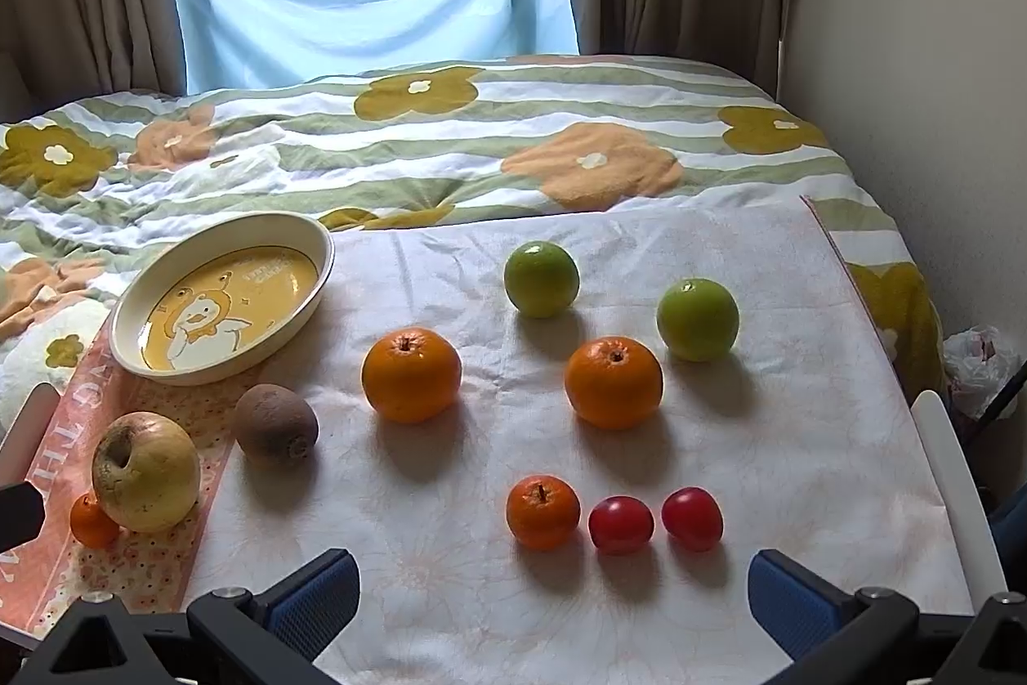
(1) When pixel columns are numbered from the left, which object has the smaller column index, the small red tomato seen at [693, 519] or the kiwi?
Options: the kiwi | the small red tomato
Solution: the kiwi
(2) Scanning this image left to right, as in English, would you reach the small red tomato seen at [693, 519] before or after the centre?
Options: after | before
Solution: after
